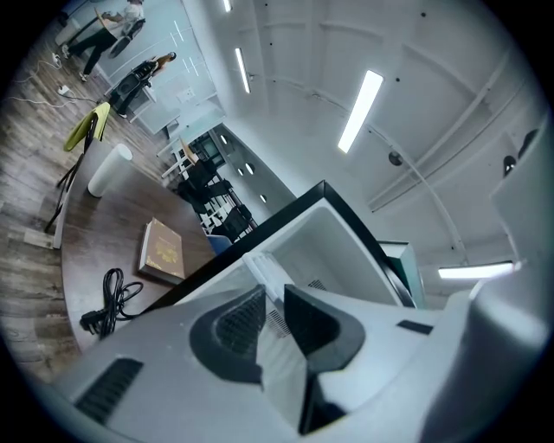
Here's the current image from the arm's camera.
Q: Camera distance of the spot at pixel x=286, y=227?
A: The distance between the camera and the spot at pixel x=286, y=227 comes out to 0.17 metres.
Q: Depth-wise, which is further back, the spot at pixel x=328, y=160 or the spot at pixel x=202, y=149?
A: When the spot at pixel x=328, y=160 and the spot at pixel x=202, y=149 are compared by camera distance, the farther is the spot at pixel x=202, y=149.
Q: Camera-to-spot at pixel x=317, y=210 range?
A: The z-distance from the camera to the spot at pixel x=317, y=210 is 0.18 metres.
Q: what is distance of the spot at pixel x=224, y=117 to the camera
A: The camera sees the spot at pixel x=224, y=117 at a depth of 3.29 metres.
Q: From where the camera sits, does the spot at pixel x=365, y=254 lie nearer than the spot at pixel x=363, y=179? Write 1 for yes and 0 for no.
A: 1
